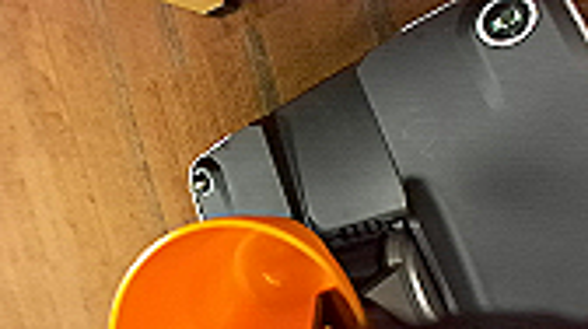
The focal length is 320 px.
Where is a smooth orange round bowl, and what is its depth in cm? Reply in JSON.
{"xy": [239, 271], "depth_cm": 16.8}
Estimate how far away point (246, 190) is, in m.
0.58
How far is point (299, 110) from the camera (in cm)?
56.2
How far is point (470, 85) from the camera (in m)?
0.38
